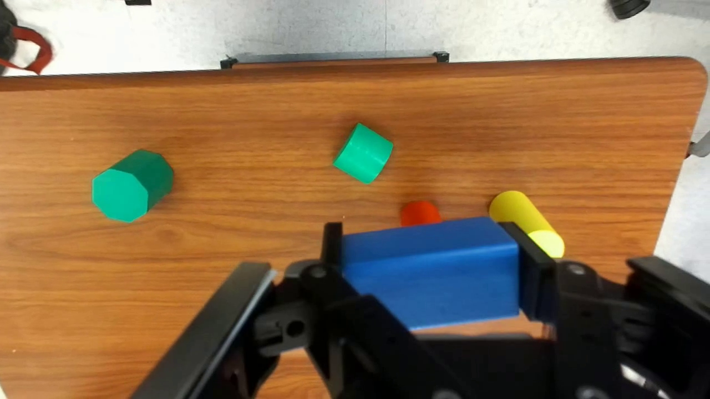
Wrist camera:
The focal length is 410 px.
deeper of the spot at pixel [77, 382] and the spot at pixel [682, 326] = spot at pixel [77, 382]
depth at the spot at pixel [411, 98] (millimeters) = 284
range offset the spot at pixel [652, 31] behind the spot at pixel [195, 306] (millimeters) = 675
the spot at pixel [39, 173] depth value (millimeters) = 309
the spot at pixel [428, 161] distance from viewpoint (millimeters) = 304
